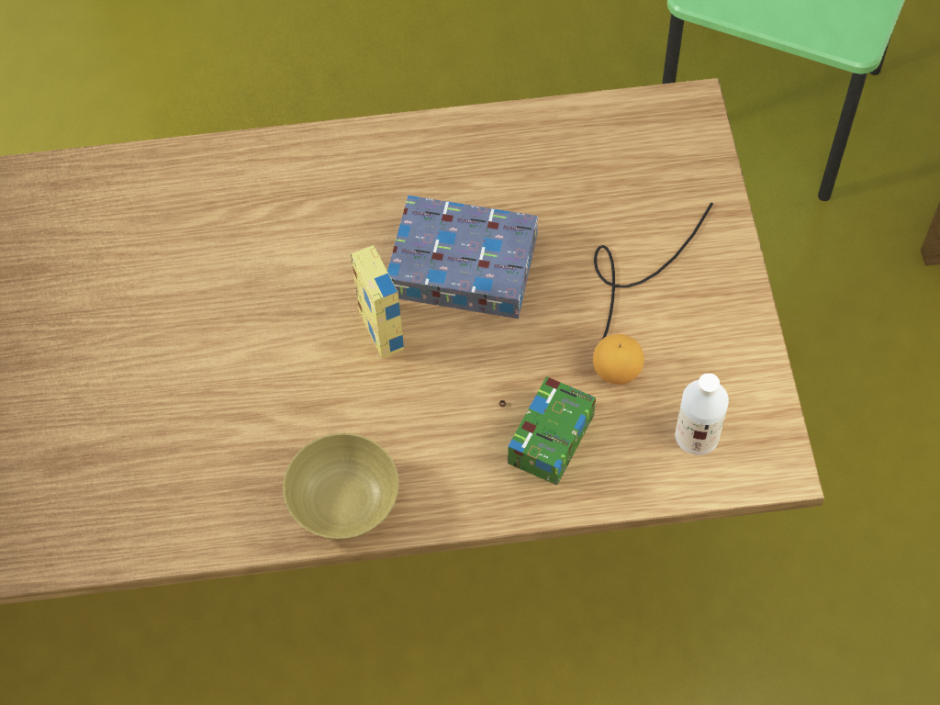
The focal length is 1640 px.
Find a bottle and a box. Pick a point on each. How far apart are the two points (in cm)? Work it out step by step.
Bottle: at (701, 415), depth ≈ 239.7 cm
Box: at (377, 301), depth ≈ 245.0 cm
Difference in the image plane ≈ 50.5 cm
Depth difference = 245.0 − 239.7 = 5.3 cm
Total distance = √(difference in the image plane² + depth difference²) = √(50.5² + 5.3²) = 50.8 cm
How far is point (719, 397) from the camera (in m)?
2.391
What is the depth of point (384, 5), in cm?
389.0
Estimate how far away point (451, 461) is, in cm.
250.4
